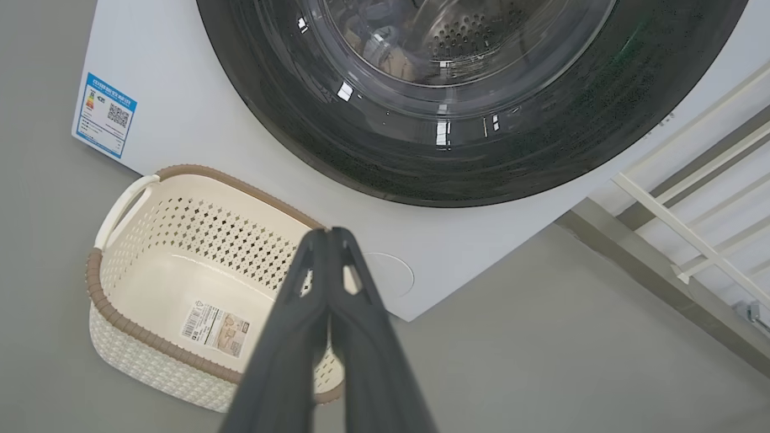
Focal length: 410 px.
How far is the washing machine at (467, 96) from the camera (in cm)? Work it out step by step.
True size ≈ 70.8 cm
Endpoints: (78, 96), (719, 96)
Size in the image = 719 - 78 = 641 px
Depth = focal length × true size / size in the image = 410 × 70.8 / 641 = 45.3 cm
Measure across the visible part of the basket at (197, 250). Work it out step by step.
True size ≈ 23.1 cm
Endpoints: (133, 377), (234, 178)
Size in the image = √((234 - 133)² + (377 - 178)²) = 223 px
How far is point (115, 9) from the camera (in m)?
0.434
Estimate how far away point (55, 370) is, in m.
0.390
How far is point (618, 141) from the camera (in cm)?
38.5
